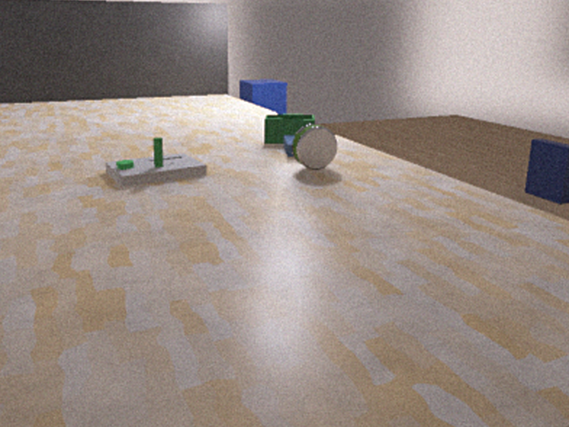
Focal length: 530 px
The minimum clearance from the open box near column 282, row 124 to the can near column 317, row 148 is 0.192 m.
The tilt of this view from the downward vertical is 70°.
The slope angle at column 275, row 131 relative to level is 90°.
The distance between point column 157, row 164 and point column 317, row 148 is 0.300 m.
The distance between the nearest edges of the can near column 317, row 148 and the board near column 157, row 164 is 0.169 m.
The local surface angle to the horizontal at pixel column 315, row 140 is 90°.
